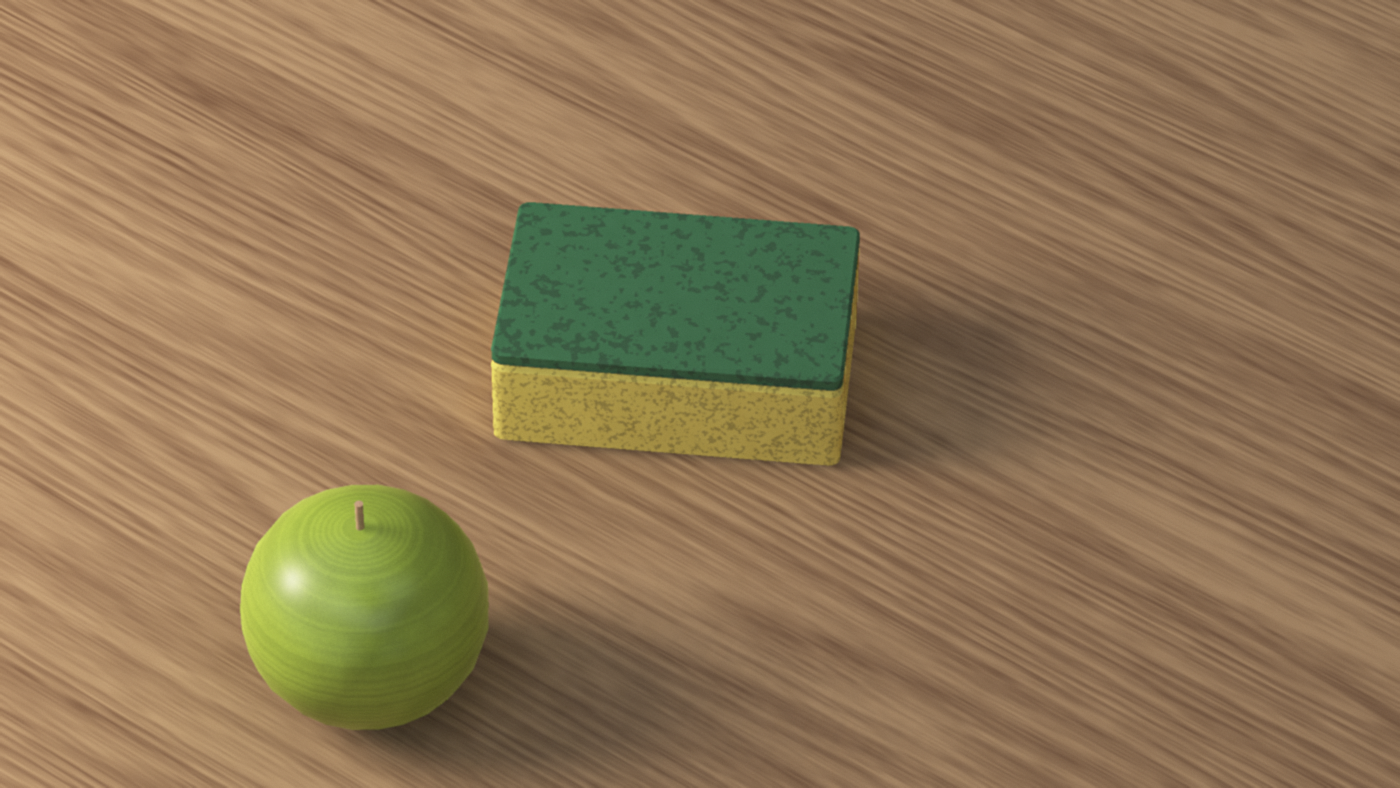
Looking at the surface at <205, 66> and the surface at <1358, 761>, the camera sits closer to the surface at <1358, 761>.
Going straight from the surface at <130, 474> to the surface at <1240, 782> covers 0.4 m.
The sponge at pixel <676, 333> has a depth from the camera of 1.5 m.
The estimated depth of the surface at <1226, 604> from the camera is 1.5 m.
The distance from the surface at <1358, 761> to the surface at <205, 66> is 0.5 m.
